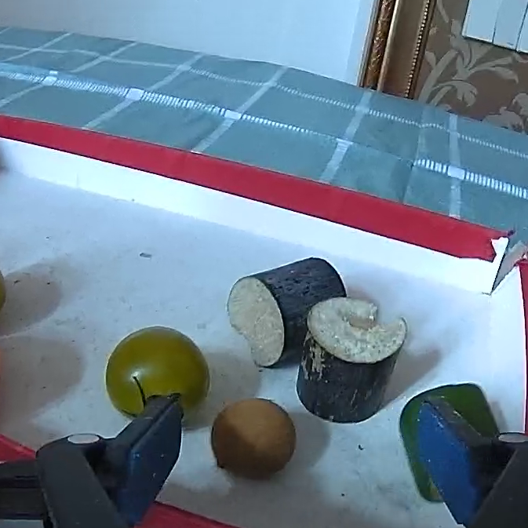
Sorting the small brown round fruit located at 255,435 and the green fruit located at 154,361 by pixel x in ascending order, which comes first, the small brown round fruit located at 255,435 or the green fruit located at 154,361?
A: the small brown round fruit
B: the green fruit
B
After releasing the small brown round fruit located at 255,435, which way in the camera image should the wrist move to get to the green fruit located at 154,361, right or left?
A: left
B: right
A
